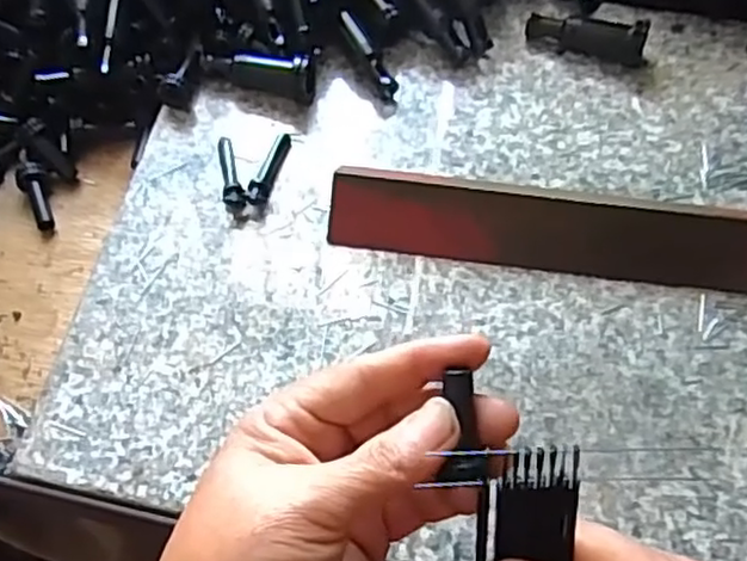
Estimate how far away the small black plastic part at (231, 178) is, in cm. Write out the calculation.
Opposite edges: (218, 139), (241, 216)
Actual size ~ 4.2 cm
Size in pixels = sqrt((241 - 218)**2 + (216 - 139)**2) = 80 px
Focal length ~ 790 px
Depth = focal length * actual size / size in pixels = 790 * 4.2 / 80 = 41.5 cm
